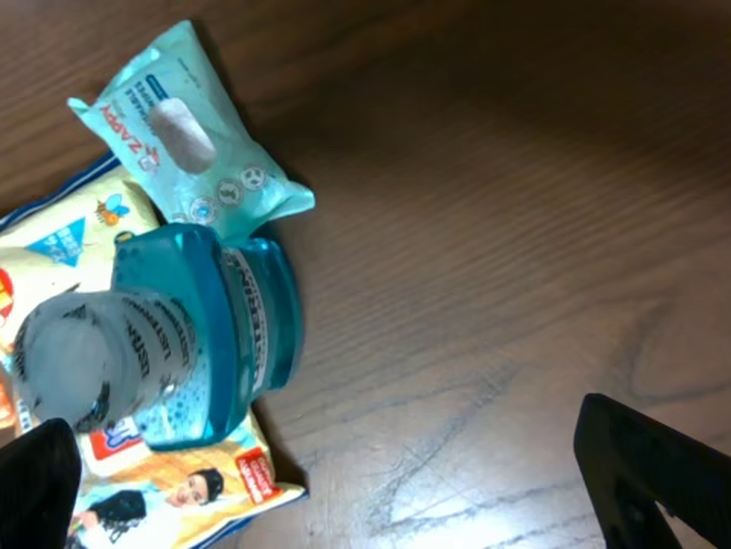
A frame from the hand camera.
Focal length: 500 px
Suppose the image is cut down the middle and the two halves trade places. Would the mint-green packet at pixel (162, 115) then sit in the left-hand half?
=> No
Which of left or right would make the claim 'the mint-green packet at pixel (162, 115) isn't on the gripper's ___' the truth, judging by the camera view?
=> Right
